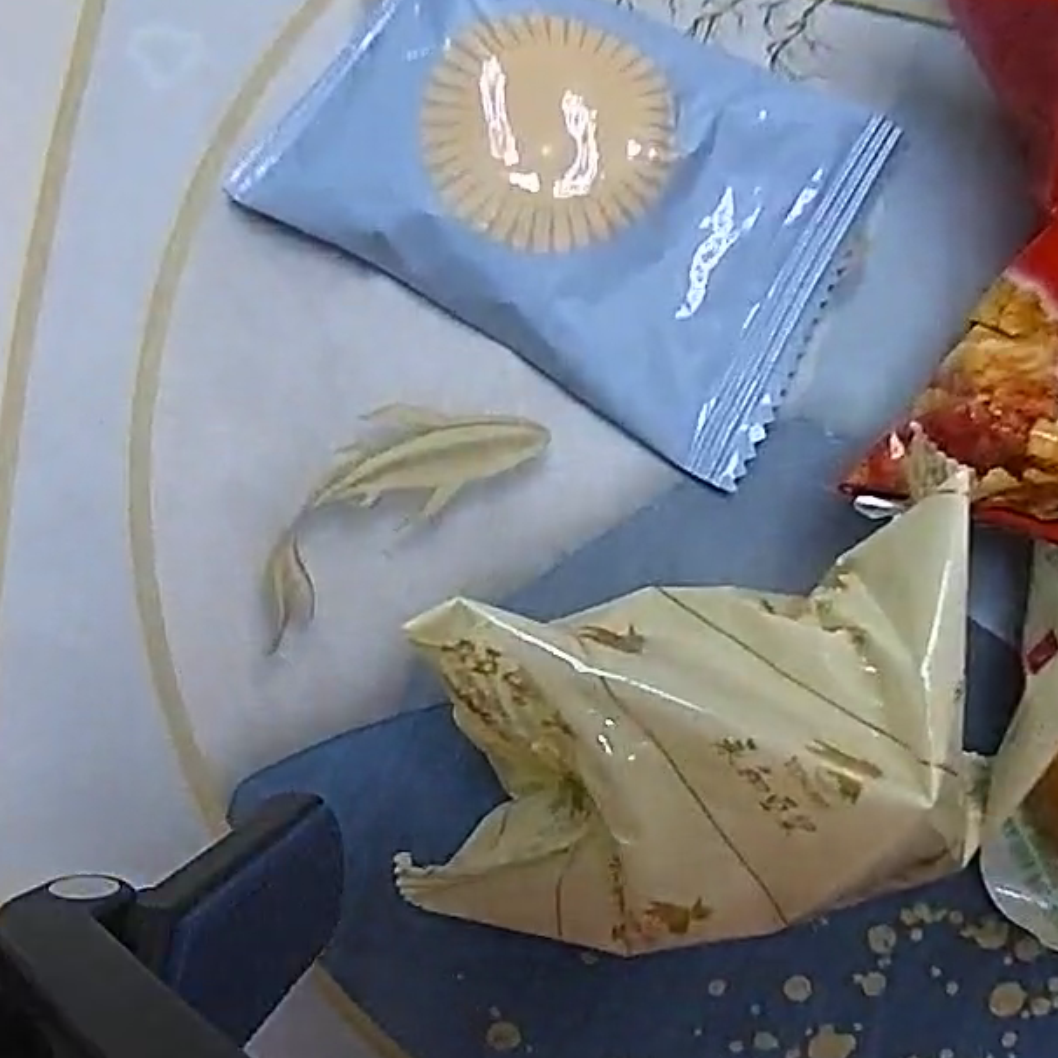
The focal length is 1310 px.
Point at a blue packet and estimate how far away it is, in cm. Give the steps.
Location: (603, 189)
Edges: (356, 37), (817, 313)
Size in pixels = √((817 - 356)² + (313 - 37)²) = 537 px
Actual size ≈ 8.0 cm
Depth = focal length × actual size / size in pixels = 1310 × 8.0 / 537 = 19.5 cm
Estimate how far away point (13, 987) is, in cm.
8.1
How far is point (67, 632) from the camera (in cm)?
18.1
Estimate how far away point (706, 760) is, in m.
0.138
